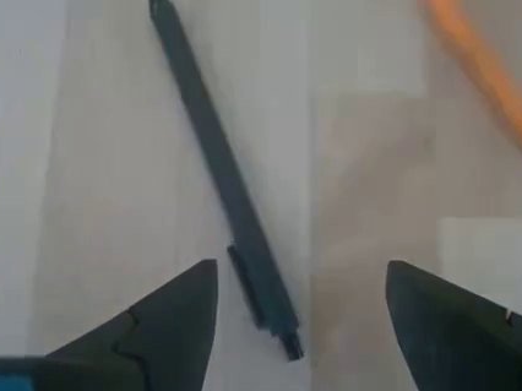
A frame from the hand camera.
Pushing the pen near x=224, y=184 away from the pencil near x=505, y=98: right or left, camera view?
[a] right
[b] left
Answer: b
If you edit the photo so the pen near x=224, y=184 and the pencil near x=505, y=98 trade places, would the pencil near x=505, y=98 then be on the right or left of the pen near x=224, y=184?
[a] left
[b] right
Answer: a
